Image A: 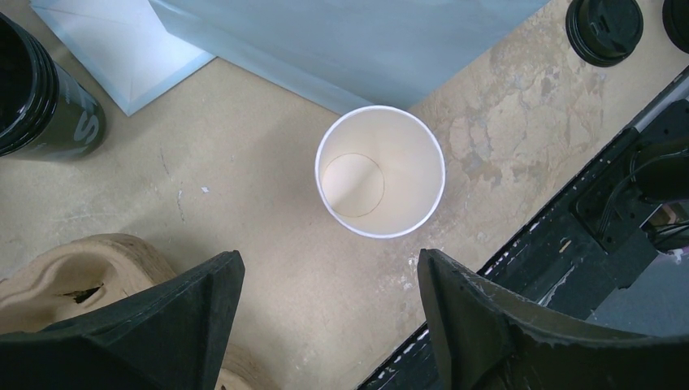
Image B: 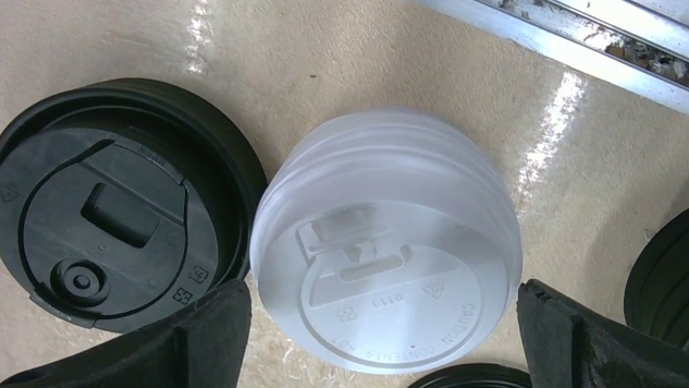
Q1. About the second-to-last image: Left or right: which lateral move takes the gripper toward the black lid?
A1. right

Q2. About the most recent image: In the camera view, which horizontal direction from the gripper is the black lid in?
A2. left

